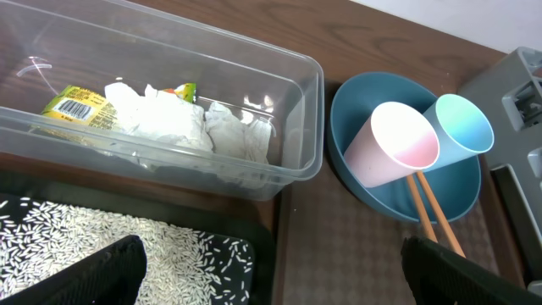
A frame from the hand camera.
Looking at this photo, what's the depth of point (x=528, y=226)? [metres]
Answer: 0.344 metres
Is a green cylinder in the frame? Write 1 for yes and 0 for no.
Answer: 0
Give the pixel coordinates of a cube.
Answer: I don't see a cube.
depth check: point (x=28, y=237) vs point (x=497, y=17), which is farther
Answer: point (x=497, y=17)
